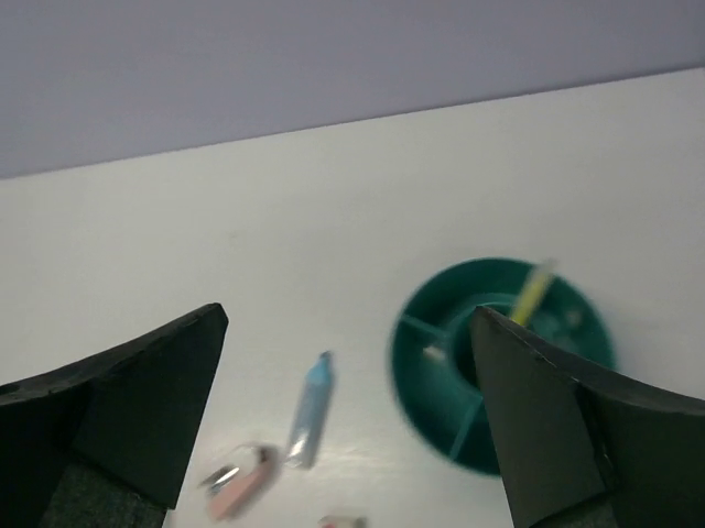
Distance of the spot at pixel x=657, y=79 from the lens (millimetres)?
446 millimetres.
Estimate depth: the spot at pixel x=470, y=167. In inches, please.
18.1 inches.
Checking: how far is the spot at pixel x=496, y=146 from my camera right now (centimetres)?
46.2 centimetres.
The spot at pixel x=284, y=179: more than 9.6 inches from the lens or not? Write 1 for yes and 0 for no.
1
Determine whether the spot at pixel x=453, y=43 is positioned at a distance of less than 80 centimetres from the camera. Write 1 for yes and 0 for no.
1
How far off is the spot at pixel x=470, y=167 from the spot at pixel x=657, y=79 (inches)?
8.4 inches.
